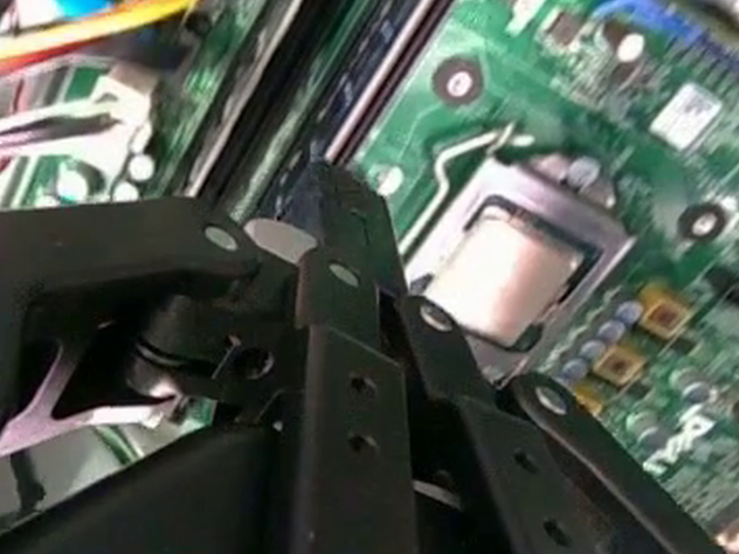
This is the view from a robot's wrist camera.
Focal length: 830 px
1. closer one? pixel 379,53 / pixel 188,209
pixel 188,209
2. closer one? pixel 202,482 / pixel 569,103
pixel 202,482
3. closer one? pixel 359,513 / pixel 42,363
pixel 359,513
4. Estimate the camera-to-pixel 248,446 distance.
9 cm
